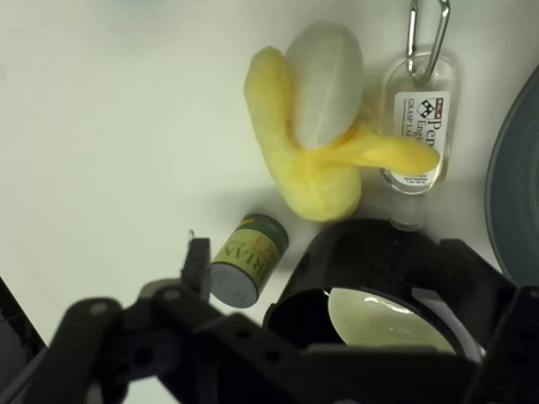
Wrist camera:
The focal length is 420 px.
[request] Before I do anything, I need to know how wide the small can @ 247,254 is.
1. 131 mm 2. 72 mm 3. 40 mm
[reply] 3
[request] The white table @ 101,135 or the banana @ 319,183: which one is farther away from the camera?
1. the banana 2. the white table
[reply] 2
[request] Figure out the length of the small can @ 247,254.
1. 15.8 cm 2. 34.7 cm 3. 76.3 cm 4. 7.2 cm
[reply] 4
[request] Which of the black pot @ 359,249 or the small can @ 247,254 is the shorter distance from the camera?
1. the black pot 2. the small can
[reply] 1
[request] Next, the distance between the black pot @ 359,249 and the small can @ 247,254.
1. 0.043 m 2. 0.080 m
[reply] 2
